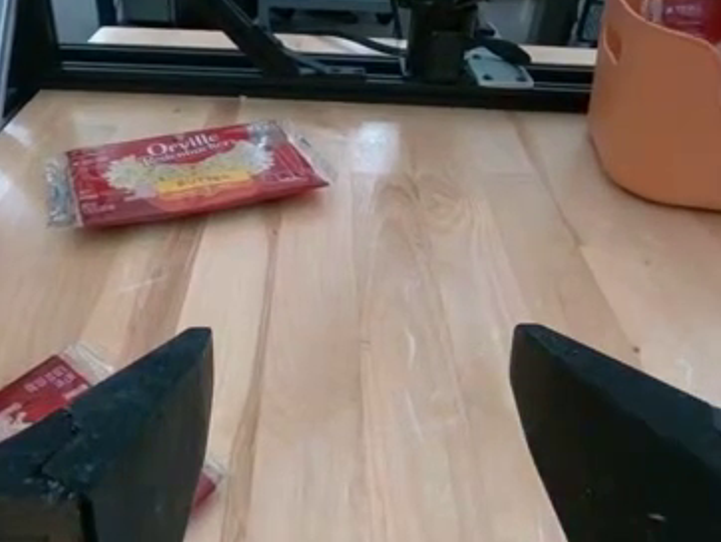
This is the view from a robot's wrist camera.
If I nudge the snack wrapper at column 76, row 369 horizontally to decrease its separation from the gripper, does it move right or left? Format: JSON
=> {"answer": "right"}
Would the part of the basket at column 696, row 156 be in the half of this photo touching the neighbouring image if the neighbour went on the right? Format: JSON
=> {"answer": "yes"}
